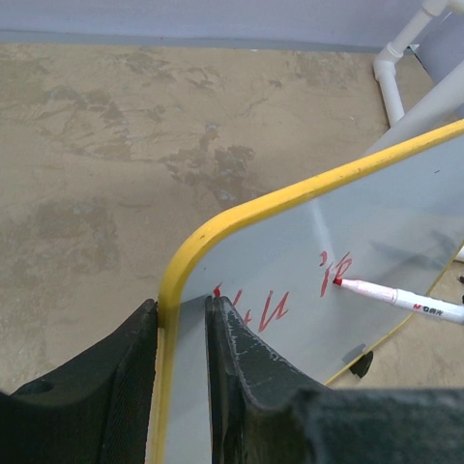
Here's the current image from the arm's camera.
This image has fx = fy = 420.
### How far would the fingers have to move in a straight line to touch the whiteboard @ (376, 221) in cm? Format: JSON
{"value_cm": 11.7}

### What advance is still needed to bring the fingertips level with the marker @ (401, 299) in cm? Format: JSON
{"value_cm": 4.2}

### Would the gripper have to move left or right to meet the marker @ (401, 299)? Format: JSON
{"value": "right"}

